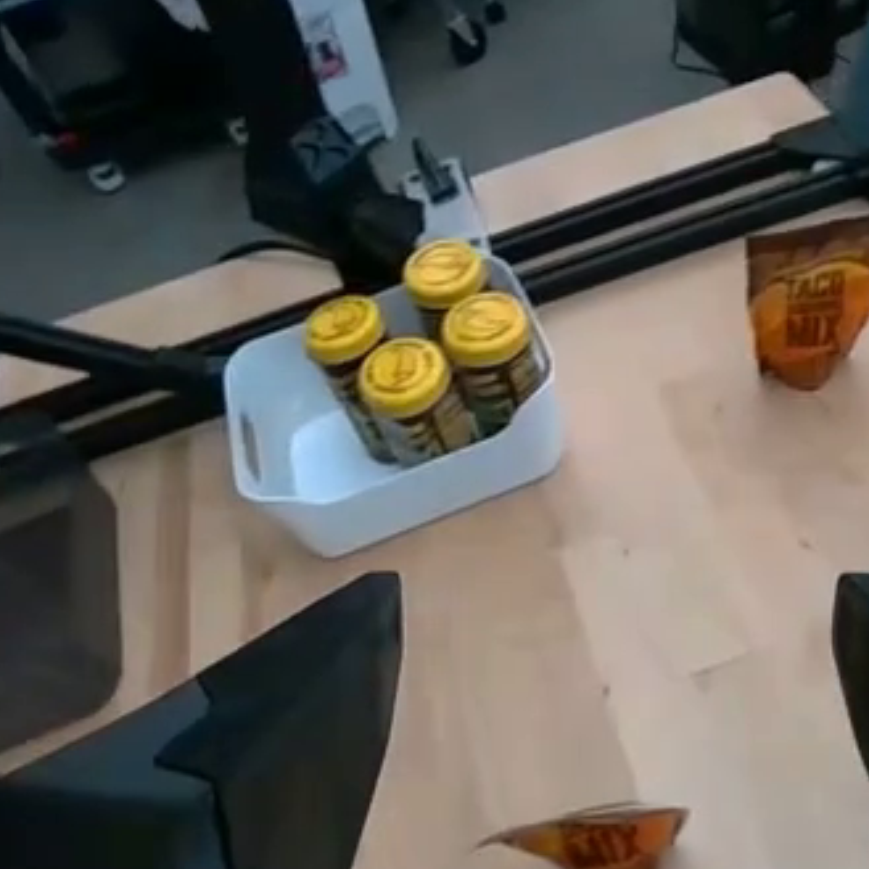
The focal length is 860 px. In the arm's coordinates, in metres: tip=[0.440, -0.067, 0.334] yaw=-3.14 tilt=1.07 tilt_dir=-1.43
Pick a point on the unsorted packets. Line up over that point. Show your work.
Unsorted packets: at (587, 841)
Spot straight below the gripper: below the image
Offset right in the image ≈ -0.061 m
Offset up in the image ≈ 0.050 m
Image right, in the arm's axes = (cos(yaw), sin(yaw)) = (cos(-3.14), sin(-3.14)) = (-1.000, -0.002)
Image up, in the arm's axes = (-sin(yaw), cos(yaw)) = (0.002, -1.000)
Move = offset right · image right + offset up · image up = -0.061 · (-1.000, -0.002) + 0.050 · (0.002, -1.000) = (0.061, -0.050) m
Goal = tip + move = (0.440, -0.067) + (0.061, -0.050) = (0.501, -0.117) m
Length of the move = √(0.061² + (-0.050)²) = 0.079 m
Lined up to begin with (within 0.02 m)? 0.079 ≥ 0.02, so no
